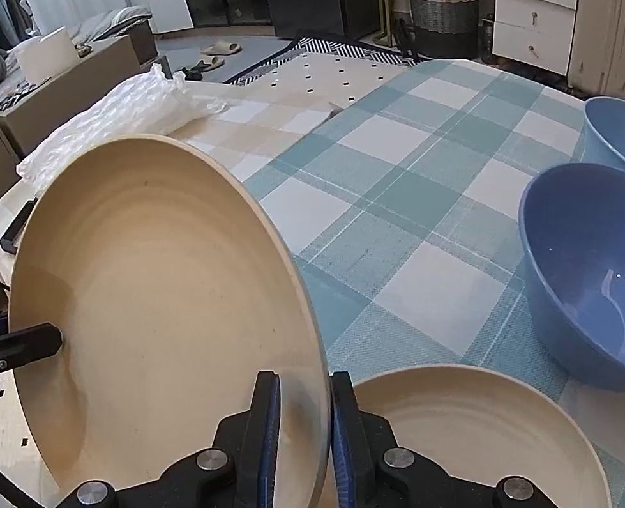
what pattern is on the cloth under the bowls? checked / plaid
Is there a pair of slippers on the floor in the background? Yes, near the mat
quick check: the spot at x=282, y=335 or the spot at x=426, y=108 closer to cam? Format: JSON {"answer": "spot at x=282, y=335"}
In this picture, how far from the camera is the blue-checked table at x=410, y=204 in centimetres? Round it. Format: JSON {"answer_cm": 36}
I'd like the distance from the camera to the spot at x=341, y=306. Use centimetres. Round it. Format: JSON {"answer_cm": 29}
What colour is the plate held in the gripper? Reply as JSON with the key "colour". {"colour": "beige"}
